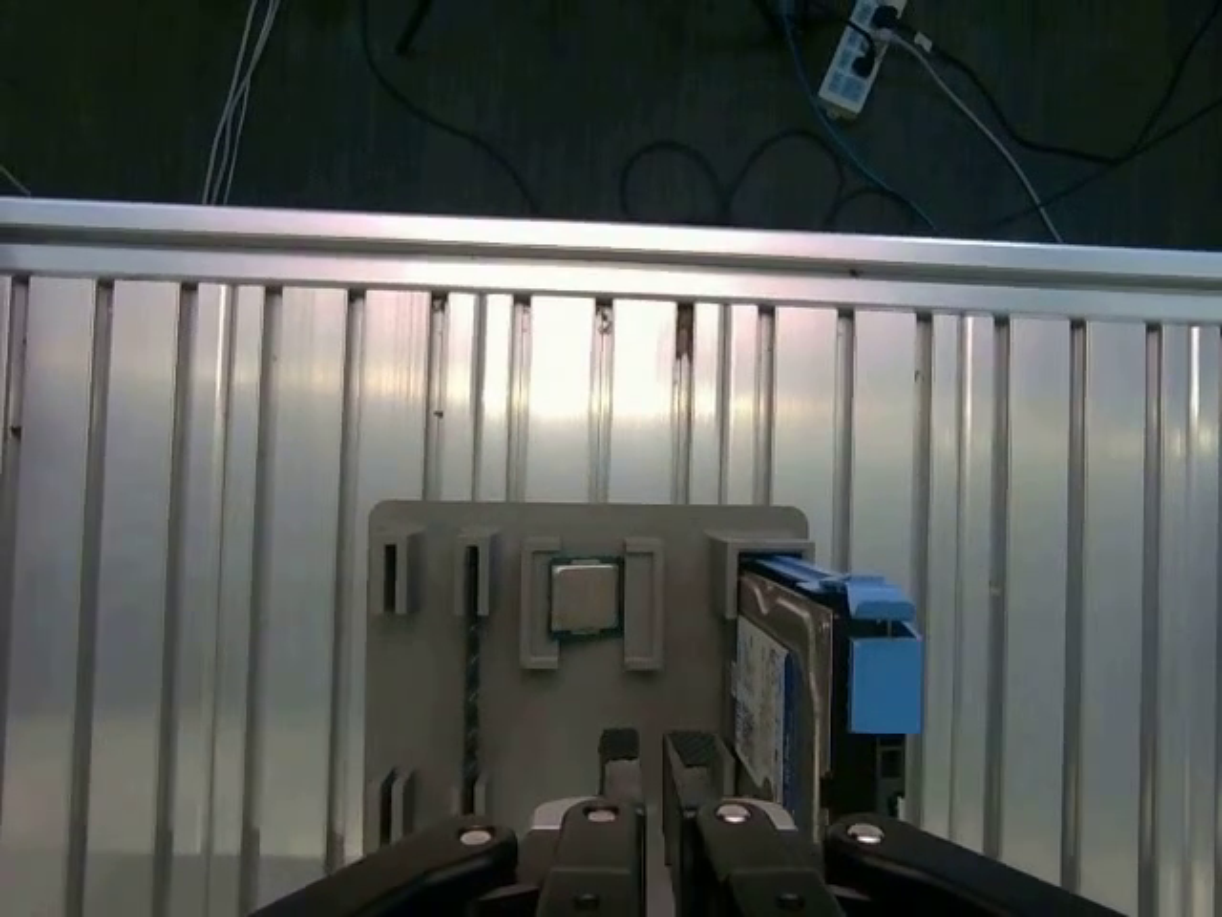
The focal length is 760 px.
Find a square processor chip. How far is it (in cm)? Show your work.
Location: (583, 598)
Opposite edges: (586, 558), (586, 635)
Apparent size = 635 - 558 = 77 px
Real size: about 3.5 cm
Depth = focal length * real size / apparent size = 760 * 3.5 / 77 = 34.5 cm
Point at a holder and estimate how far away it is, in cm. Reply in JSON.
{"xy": [442, 669], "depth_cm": 35.3}
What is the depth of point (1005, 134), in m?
1.258
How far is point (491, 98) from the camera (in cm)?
122.4
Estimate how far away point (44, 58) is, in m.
1.215
